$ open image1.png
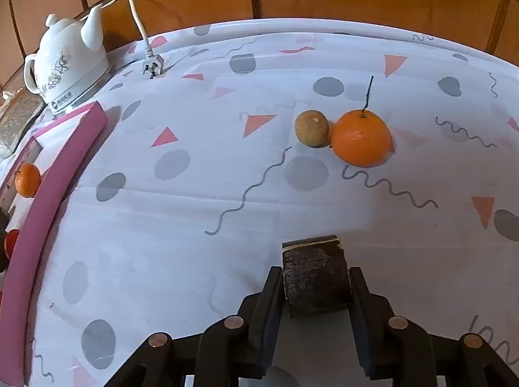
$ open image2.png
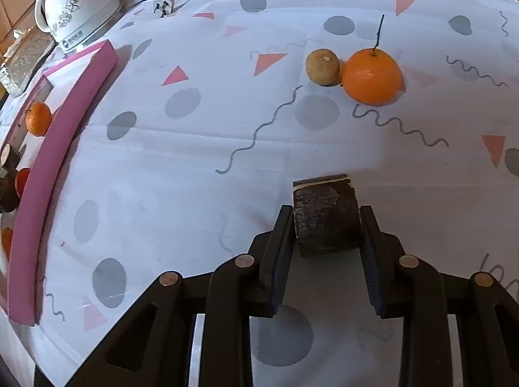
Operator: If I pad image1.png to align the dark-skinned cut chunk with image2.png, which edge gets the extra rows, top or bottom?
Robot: bottom
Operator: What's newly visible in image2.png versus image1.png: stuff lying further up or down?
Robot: down
